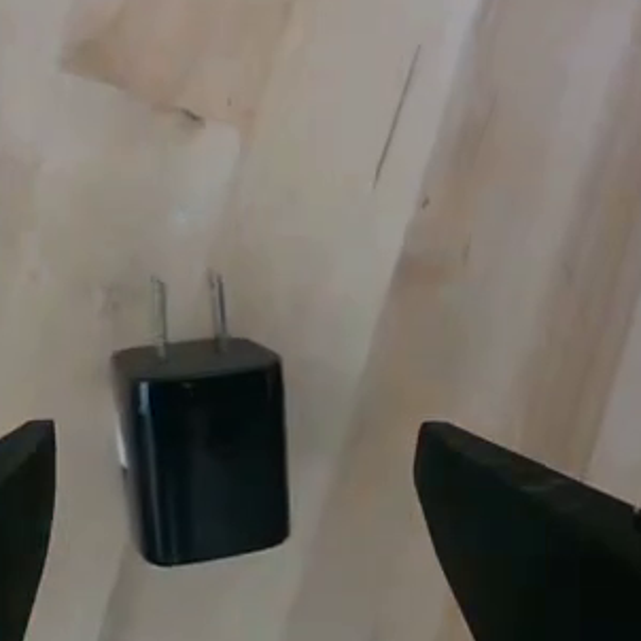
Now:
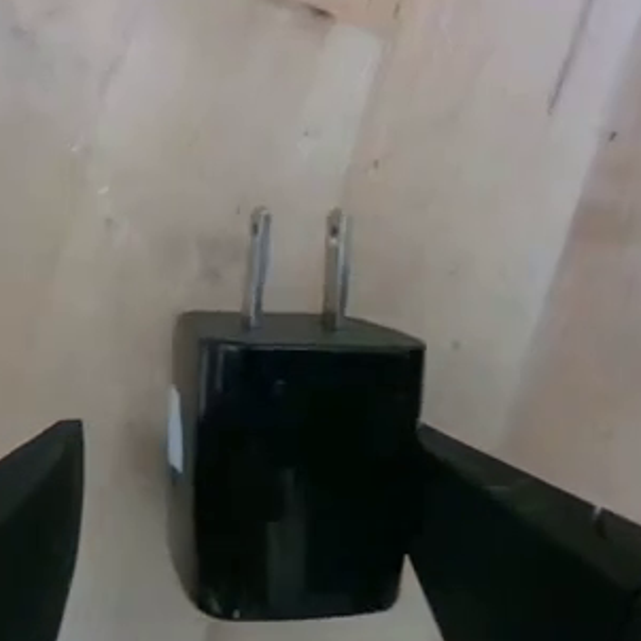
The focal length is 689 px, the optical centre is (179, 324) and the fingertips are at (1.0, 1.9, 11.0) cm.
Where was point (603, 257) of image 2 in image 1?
[422, 293]
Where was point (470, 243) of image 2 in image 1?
[314, 283]
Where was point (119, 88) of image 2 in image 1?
[43, 178]
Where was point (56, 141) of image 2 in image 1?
out of view
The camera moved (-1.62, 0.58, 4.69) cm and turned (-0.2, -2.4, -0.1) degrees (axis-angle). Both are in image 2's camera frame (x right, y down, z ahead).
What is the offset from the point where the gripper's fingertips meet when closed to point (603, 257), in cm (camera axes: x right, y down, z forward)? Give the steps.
Same point in image 1: (422, 293)
Lens distortion: small
Without the rotation = (422, 293) rotated by (0.2, 2.4, 0.1) degrees = (455, 291)
Shift in x = 455 - 603 = -148 px
Pixels from centre = 455 - 179 = 276 px
Depth = (focal length * move right - pixels from centre * move ahead) / shift = (689 * (-1.62) - 276 * 4.69) / (-148) = (-1116.18 - 1294.44) / (-148) = -2410.62 / (-148) = 16.3 cm
Right of the camera ≈ 10.2 cm
Down from the camera ≈ -1.6 cm
From the fingertips = (right, down, depth) - fingertips = (10.2, -1.6, 16.3) - (1.0, 1.9, 11.0) = (9.2, -3.5, 5.3) cm
Would closing now pinch that exact spot? no
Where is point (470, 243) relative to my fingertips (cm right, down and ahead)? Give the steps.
Same point in image 1: (314, 283)
Lens distortion: small
Without the rotation = (314, 283) rotated by (0.2, 2.4, 0.1) degrees = (344, 280)
Shift in x = 344 - 470 = -126 px
Pixels from centre = 344 - 179 = 165 px
Depth = (focal length * move right - pixels from centre * move ahead) / shift = (689 * (-1.62) - 165 * 4.69) / (-126) = (-1116.18 - 773.85) / (-126) = -1890.03 / (-126) = 15.0 cm
Right of the camera = (x - centre x) * depth / focal length = (470 - 179) * 15.0 / 689 = 6.3 cm
Down from the camera = (y - centre y) * depth / focal length = (243 - 324) * 15.0 / 689 = -1.8 cm
From the fingertips = (right, down, depth) - fingertips = (6.3, -1.8, 15.0) - (1.0, 1.9, 11.0) = (5.3, -3.7, 4.0) cm
Would closing now pinch that exact spot? no
